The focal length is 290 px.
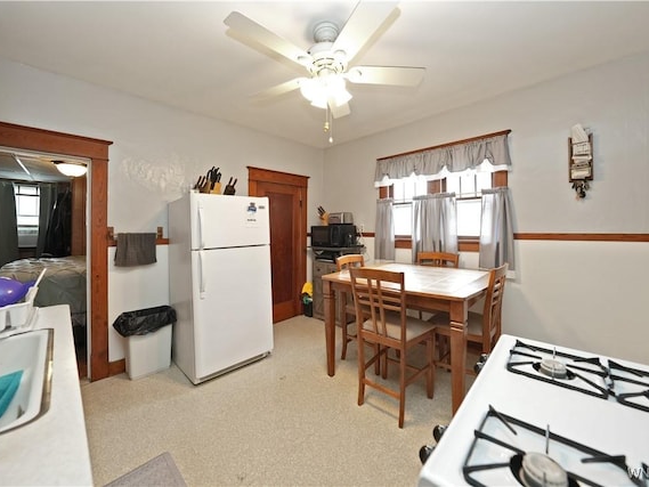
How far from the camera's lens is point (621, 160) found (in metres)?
2.16

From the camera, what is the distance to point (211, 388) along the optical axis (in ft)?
7.80

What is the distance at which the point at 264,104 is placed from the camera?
114 inches

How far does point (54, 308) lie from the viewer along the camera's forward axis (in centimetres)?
165

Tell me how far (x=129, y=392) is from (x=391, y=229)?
3.01 m

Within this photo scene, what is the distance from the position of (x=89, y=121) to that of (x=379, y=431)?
3.32 m

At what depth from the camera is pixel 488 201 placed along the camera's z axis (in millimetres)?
2760

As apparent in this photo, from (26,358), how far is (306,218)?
3.34m

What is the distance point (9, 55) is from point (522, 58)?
12.3 ft

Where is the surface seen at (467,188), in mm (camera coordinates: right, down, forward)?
(1513, -580, 2991)

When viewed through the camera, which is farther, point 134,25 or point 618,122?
point 618,122

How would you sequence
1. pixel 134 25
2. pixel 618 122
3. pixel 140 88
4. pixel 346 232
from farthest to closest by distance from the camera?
pixel 346 232 > pixel 140 88 > pixel 618 122 > pixel 134 25

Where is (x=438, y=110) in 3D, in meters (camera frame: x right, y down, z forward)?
(1.23, -1.43, 3.04)

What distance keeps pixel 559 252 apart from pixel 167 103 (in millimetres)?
3898

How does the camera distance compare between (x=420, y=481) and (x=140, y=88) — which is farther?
(x=140, y=88)

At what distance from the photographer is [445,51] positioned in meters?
2.04

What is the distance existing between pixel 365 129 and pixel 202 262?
2.53 m

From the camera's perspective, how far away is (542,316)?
2.52 metres

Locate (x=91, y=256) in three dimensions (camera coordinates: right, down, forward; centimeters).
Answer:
(-200, 11, 252)

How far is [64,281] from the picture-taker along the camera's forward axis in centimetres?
293

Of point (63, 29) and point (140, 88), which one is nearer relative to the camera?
point (63, 29)

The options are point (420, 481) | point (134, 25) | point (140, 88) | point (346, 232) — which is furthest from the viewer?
point (346, 232)

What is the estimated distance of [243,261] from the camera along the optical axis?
8.82 ft
